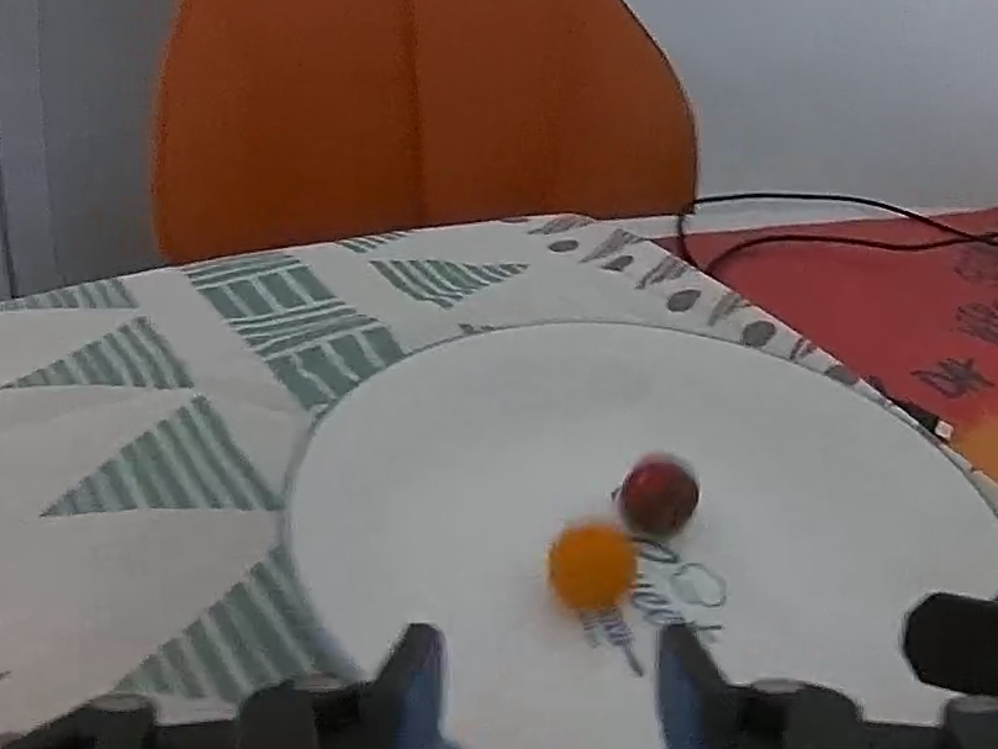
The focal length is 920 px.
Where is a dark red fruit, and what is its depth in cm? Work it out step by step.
Position in the image: (661, 492)
Opposite edges: (625, 478), (690, 519)
Size in the image = √((690 - 625)² + (519 - 478)²) = 77 px
Real size ≈ 2.3 cm
Distance from the camera = focal length · real size / size in the image = 920 · 2.3 / 77 = 27.5 cm
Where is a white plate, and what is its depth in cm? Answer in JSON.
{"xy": [811, 393], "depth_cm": 31.3}
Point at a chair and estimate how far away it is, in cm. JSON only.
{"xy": [417, 84], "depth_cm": 71.5}
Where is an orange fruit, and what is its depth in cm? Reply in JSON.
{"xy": [591, 563], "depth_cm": 24.4}
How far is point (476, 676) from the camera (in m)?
0.22
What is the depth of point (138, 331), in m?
0.36
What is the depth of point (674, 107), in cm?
76.2
